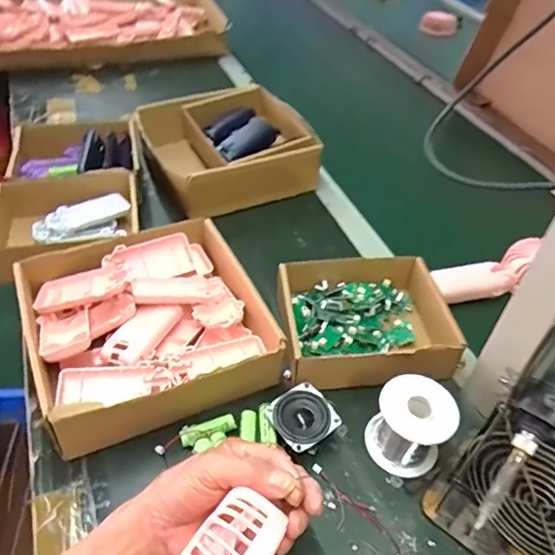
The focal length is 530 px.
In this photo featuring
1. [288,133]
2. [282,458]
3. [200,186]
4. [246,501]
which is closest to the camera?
[246,501]

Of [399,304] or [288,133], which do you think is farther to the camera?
[288,133]

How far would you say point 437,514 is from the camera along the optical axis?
434 millimetres

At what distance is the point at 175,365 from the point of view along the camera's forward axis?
0.49 m

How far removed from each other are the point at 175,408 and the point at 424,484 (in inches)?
8.82

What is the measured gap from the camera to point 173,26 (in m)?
1.06

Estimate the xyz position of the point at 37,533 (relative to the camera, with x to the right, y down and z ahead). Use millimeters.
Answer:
(-184, 195, 405)

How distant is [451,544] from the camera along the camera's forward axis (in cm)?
42.2

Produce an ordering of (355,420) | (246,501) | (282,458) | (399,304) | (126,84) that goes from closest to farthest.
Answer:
(246,501) → (282,458) → (355,420) → (399,304) → (126,84)

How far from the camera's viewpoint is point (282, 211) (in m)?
0.71

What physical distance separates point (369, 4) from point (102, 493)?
1.41 meters

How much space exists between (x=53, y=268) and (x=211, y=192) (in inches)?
8.67

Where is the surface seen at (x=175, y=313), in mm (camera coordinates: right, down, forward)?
(-104, 37, 541)

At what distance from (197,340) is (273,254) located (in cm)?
17.3

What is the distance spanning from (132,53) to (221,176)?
532 mm

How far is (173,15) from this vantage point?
106.0cm

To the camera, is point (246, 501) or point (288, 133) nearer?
point (246, 501)

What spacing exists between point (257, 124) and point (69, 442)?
49.1 cm

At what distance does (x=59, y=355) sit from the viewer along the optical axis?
0.47 metres

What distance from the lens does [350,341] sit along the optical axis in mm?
541

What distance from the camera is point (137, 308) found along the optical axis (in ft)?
1.75

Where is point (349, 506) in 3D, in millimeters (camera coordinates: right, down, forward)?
(59, 189, 438)

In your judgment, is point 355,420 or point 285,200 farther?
point 285,200
